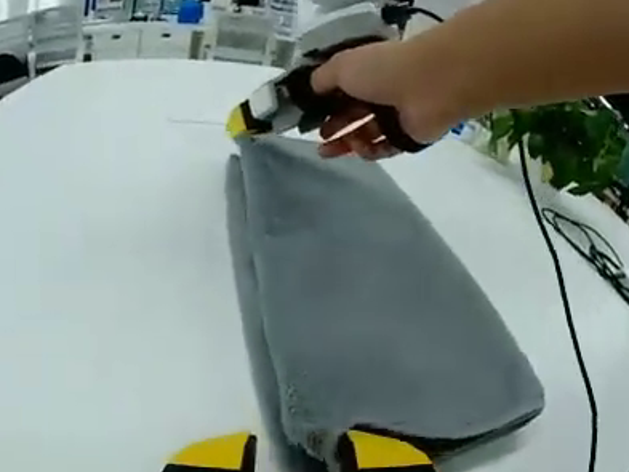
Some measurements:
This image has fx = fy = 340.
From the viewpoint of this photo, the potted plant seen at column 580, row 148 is 0.54m away.
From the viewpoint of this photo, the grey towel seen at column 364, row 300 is 0.22m away.
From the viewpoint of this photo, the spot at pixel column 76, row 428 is 0.12m away.
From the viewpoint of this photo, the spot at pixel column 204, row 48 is 2.31m away.
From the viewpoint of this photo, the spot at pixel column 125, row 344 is 0.17m away.
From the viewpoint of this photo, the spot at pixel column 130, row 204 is 0.27m away.
